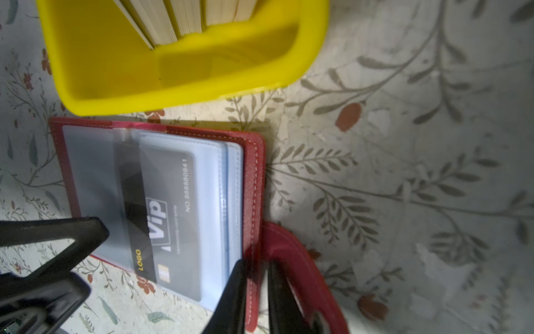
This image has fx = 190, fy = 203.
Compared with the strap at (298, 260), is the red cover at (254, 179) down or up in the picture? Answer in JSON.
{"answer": "up"}

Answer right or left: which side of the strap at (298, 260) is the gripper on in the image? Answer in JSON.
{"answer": "left"}

